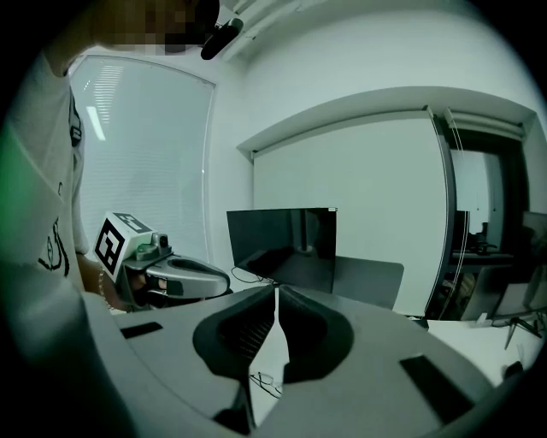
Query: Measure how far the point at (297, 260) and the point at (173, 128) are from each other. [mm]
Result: 1201
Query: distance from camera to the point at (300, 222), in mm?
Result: 507
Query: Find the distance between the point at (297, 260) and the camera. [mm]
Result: 542
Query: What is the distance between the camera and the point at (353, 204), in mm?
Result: 666
